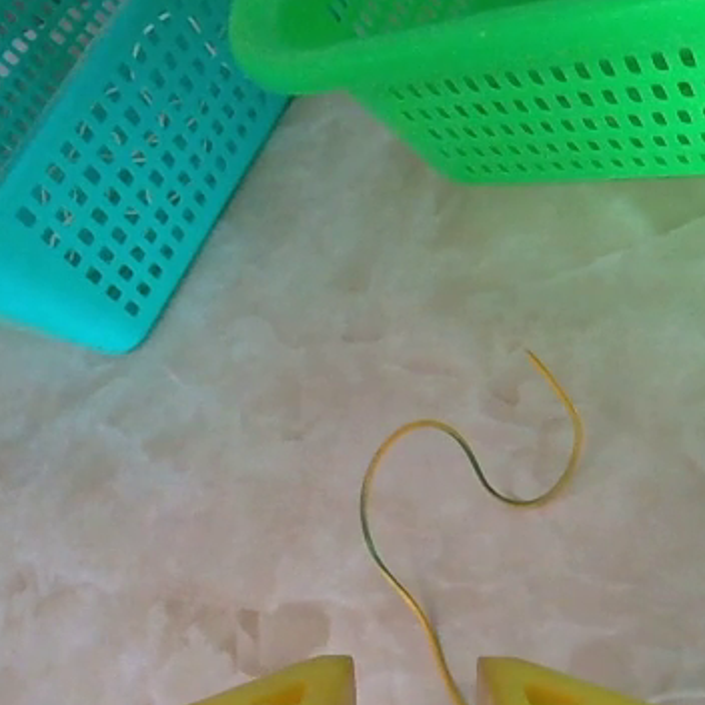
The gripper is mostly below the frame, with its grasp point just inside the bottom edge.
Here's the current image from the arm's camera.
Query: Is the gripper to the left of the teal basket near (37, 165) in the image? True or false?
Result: false
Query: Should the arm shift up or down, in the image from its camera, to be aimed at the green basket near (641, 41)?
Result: up
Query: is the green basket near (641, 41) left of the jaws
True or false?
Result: false
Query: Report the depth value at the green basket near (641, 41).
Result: 179 mm
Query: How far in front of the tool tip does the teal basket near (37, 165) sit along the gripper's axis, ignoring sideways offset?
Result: 233 mm
